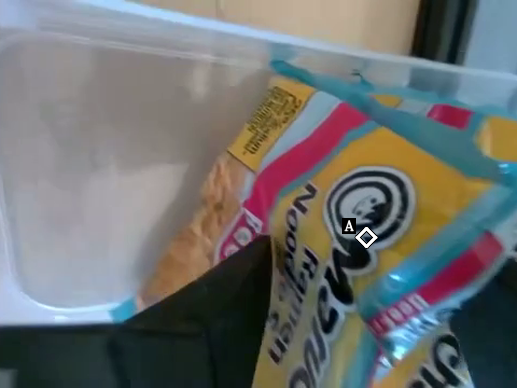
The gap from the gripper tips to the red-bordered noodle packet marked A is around 2.8 centimeters.
